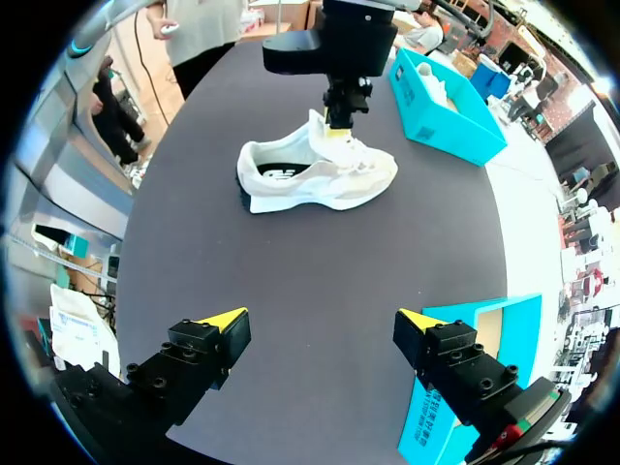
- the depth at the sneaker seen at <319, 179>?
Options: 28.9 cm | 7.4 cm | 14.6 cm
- 28.9 cm
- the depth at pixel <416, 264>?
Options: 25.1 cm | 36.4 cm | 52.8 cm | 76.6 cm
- 36.4 cm
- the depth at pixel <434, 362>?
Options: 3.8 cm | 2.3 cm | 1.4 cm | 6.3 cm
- 6.3 cm
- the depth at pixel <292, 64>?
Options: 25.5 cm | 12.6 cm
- 12.6 cm
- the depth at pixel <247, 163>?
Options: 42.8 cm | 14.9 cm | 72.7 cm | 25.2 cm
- 25.2 cm
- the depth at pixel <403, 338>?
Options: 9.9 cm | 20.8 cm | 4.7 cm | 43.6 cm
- 9.9 cm
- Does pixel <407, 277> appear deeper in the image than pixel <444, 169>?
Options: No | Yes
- No
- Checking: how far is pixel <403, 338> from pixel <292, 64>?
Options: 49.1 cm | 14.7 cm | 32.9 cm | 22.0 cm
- 22.0 cm
